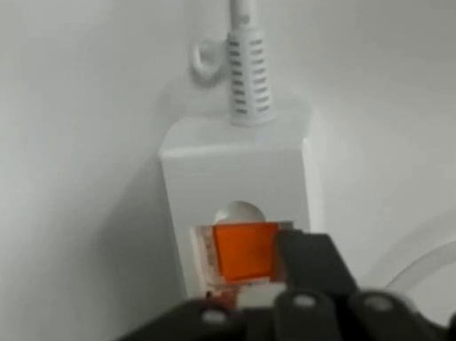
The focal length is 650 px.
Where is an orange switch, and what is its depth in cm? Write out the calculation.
Position in the image: (245, 241)
Edge pixels: (245, 223), (248, 280)
Size in the image = √((248 − 245)² + (280 − 223)²) = 57 px
Physical size ≈ 2.1 cm
Distance = focal length × physical size ÷ size in the image = 650 × 2.1 ÷ 57 = 23.9 cm
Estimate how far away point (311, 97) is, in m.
0.237
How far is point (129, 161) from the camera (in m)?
0.262
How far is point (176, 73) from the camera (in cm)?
24.2
